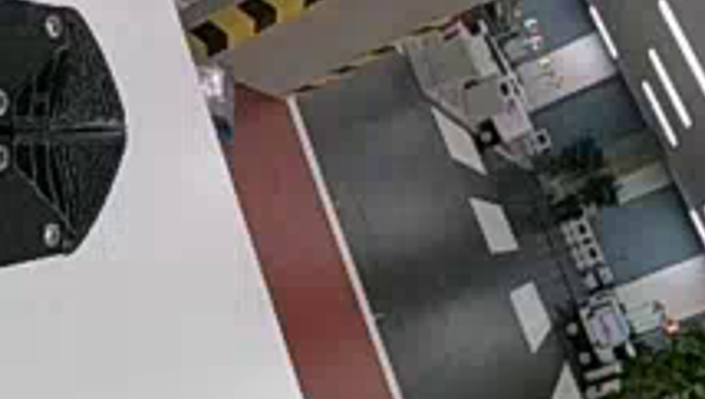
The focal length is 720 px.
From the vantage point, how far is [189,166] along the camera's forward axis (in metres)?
0.463

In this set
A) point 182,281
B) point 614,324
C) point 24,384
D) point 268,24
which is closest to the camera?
point 24,384

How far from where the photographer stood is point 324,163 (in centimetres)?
350.2

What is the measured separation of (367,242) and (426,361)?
67.2cm

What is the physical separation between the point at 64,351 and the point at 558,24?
12.435m

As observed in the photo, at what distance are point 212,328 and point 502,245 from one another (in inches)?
273.30

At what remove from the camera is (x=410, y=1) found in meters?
2.530

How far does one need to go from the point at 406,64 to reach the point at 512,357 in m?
2.833

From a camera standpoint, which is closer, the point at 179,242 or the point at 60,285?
the point at 60,285

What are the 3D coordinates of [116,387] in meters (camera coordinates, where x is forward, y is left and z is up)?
(0.337, 0.107, -0.085)

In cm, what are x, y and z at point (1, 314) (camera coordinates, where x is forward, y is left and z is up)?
(29.2, 14.0, -4.5)

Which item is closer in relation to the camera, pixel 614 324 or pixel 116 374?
pixel 116 374

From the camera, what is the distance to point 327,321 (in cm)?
286.0

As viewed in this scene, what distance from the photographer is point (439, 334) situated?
409.1 centimetres

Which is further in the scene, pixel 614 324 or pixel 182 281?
pixel 614 324

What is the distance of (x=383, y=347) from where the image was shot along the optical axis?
3.261 m

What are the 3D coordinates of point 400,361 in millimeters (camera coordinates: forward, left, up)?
(3370, -219, -731)

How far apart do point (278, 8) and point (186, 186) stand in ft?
6.305

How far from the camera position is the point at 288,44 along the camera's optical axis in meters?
2.533

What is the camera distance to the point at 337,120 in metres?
3.967

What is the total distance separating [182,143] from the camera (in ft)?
1.537

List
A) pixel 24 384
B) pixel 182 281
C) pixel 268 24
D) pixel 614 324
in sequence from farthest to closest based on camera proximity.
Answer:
pixel 614 324
pixel 268 24
pixel 182 281
pixel 24 384

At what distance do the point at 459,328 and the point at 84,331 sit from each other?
4.292 m
